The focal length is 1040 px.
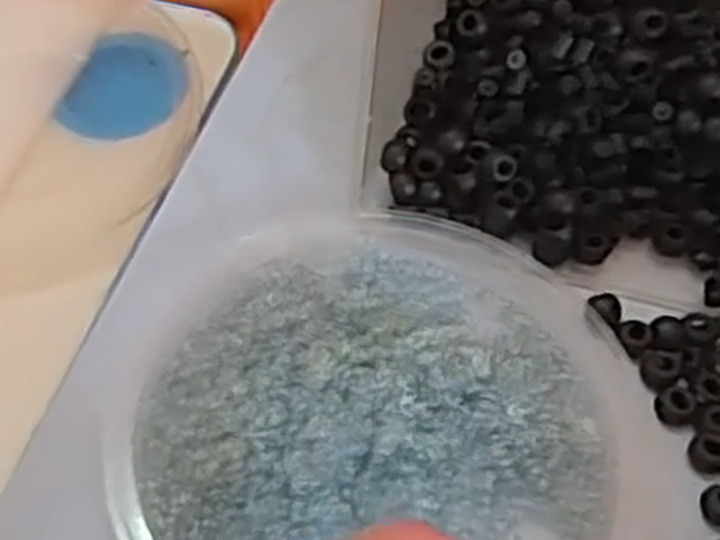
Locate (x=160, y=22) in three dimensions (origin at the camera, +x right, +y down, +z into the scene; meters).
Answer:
(-0.135, -0.166, 0.693)

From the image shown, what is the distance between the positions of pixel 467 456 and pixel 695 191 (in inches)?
7.42

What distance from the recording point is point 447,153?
52.5 cm

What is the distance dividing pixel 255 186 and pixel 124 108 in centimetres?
17.1

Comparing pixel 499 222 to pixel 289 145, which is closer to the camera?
pixel 499 222

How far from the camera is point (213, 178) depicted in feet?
1.788

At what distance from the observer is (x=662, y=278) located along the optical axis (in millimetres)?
530

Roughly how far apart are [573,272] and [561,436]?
0.327 ft

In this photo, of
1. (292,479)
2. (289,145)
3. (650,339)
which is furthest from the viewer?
(289,145)

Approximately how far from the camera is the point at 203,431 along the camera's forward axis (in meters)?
0.447

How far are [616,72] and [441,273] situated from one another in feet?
0.424

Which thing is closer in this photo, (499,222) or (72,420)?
(72,420)

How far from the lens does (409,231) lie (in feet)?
1.727

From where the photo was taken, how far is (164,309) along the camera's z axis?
487mm

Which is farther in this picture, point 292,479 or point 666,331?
point 666,331

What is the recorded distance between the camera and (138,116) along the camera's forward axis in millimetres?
686

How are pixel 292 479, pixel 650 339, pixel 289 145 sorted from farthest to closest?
pixel 289 145 → pixel 650 339 → pixel 292 479

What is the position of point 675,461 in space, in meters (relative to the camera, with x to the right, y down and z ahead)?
(0.136, 0.084, 0.471)

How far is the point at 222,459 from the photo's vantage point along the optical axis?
435 mm

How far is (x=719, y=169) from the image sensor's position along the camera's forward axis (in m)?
0.531

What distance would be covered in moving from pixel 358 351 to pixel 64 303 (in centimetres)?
22.1

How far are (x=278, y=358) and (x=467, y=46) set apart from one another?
0.650ft

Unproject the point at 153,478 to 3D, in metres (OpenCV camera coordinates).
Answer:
(-0.090, 0.091, 0.445)
